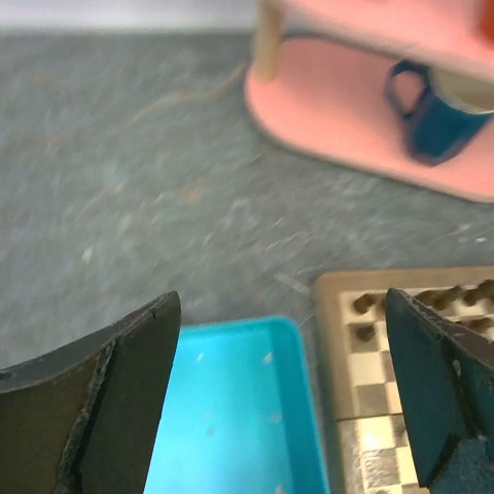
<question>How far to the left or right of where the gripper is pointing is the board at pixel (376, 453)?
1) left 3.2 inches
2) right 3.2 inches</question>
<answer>2</answer>
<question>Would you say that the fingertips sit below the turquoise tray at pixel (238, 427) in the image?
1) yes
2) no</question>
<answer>2</answer>
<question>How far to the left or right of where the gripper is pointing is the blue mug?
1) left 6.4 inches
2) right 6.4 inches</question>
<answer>2</answer>
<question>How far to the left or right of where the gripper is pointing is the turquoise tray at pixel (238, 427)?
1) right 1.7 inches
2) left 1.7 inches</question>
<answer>2</answer>
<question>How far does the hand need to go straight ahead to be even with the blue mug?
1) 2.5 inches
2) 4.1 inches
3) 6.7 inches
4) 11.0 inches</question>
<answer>4</answer>
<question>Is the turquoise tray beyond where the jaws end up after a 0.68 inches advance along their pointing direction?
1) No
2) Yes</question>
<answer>2</answer>
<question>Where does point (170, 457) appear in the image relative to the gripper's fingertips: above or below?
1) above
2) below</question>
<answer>2</answer>
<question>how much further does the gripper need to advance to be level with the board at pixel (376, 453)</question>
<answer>0.4 inches</answer>
